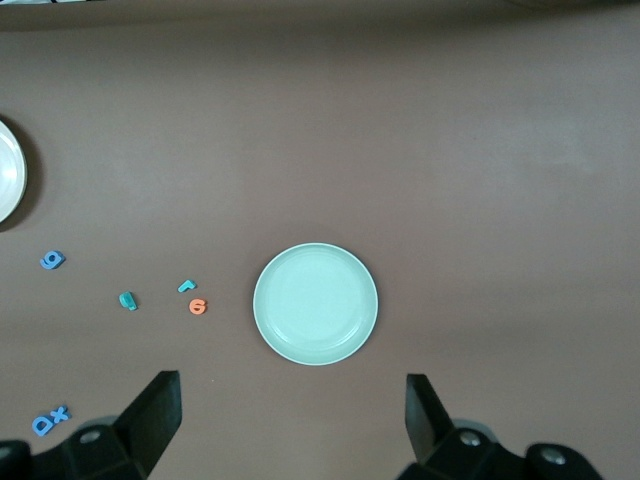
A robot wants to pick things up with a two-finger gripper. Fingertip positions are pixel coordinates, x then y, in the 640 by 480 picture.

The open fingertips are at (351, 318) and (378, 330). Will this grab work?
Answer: Yes

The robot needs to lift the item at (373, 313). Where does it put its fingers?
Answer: [[318, 235], [319, 260]]

